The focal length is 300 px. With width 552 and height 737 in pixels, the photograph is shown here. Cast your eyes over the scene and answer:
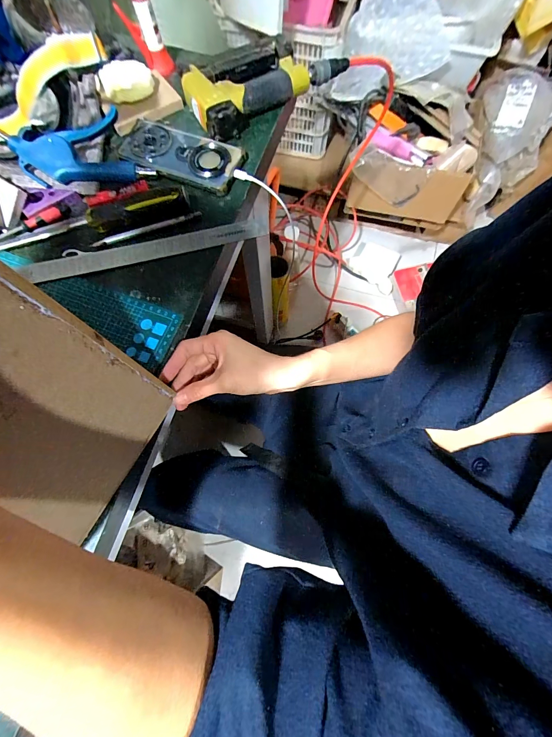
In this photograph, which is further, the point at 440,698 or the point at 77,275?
the point at 77,275

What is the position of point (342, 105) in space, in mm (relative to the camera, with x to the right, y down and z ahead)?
(206, -798, 949)

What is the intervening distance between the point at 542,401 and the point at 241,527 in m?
0.433

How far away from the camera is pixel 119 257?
385mm

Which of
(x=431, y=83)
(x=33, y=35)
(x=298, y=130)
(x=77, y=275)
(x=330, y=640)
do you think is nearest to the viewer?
(x=330, y=640)

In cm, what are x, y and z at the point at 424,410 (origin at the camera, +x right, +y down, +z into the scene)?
(11.3, 3.3, 22.4)

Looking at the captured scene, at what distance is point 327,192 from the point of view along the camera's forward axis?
1205 mm

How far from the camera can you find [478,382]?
0.203 meters

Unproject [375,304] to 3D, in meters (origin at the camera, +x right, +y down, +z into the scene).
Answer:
(0.404, -0.252, 1.208)

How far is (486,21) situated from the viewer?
858mm

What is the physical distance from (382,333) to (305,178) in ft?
3.777

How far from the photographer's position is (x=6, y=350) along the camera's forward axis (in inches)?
5.38

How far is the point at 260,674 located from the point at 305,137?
1.491 meters

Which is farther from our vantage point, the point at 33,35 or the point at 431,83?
the point at 431,83

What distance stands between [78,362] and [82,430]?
5.9cm

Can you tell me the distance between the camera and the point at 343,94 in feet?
3.246

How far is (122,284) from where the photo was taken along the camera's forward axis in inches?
14.79

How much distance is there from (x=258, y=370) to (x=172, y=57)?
553mm

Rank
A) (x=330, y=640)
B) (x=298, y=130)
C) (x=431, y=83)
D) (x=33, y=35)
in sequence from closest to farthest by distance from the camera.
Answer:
1. (x=330, y=640)
2. (x=33, y=35)
3. (x=431, y=83)
4. (x=298, y=130)

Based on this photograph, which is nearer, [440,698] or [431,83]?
[440,698]

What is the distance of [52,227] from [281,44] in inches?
17.32

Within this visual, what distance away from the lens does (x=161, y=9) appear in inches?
27.51

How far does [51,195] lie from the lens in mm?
401
